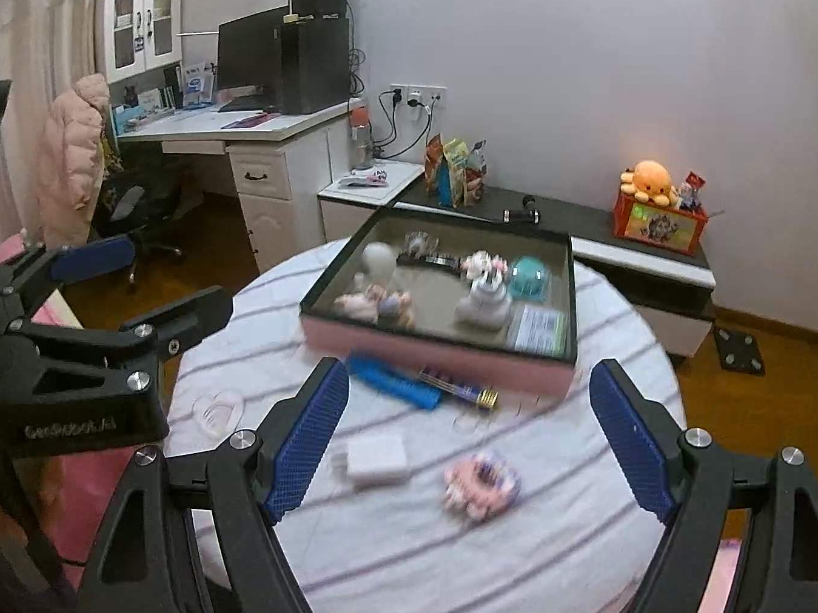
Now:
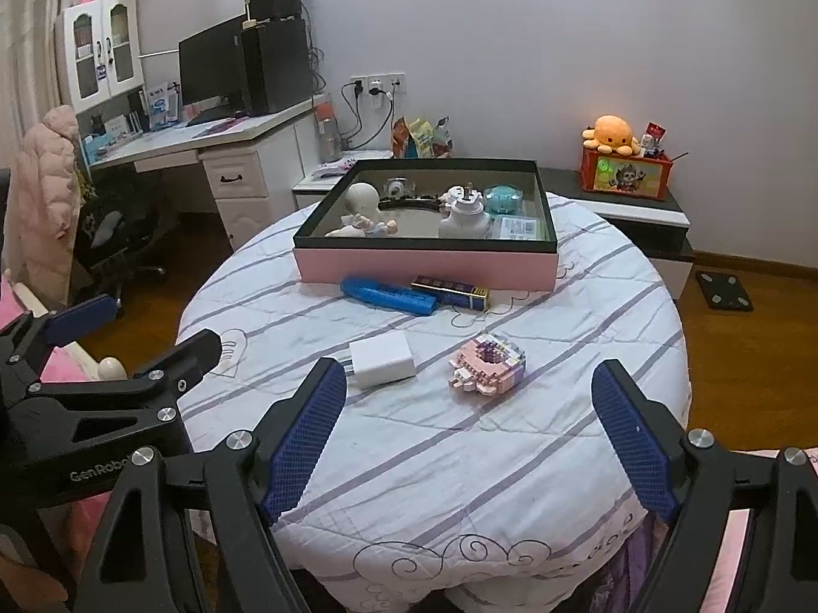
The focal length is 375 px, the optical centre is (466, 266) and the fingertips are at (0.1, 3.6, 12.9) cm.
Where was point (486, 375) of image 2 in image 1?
[478, 498]
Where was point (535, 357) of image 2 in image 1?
[531, 479]
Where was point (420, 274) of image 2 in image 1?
[428, 366]
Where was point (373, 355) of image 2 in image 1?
[368, 456]
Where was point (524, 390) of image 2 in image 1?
[514, 513]
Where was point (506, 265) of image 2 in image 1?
[519, 372]
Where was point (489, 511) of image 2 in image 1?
out of view
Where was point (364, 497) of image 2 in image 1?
[347, 592]
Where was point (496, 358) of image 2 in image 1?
[491, 482]
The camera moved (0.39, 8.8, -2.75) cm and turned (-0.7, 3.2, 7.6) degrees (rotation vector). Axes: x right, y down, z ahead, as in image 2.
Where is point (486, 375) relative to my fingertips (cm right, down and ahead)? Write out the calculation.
In image 1: (478, 498)
Lens distortion: too large to triangulate
Depth by eye ≈ 26.8 cm
Right of the camera ≈ 1.5 cm
Down from the camera ≈ 8.0 cm
From the fingertips = (right, down, depth) - fingertips = (1.5, 8.0, 26.8) - (0.1, 3.6, 12.9) = (1.4, 4.4, 13.9) cm
Would closing now pinch that exact spot? no
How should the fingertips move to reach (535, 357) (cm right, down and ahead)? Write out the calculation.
In image 1: (531, 479)
Lens distortion: too large to triangulate
Depth by eye ≈ 30.7 cm
Right of the camera ≈ 5.9 cm
Down from the camera ≈ 7.6 cm
From the fingertips = (right, down, depth) - fingertips = (5.9, 7.6, 30.7) - (0.1, 3.6, 12.9) = (5.8, 4.0, 17.8) cm
Would closing now pinch that exact spot? no
